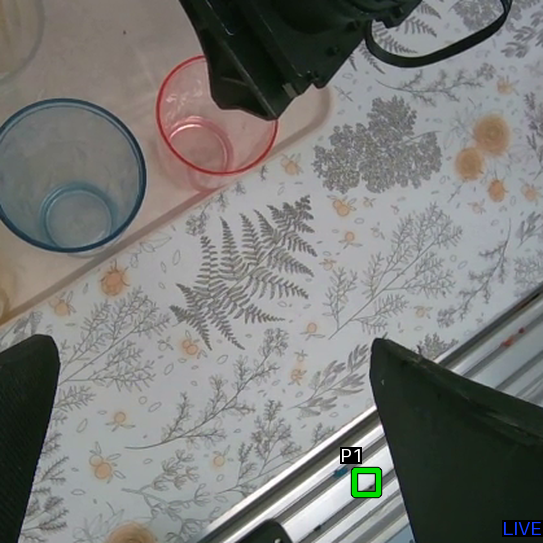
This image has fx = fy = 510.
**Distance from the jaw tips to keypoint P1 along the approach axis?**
~7.2 cm.

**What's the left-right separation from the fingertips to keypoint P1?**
Right: 13.7 cm.

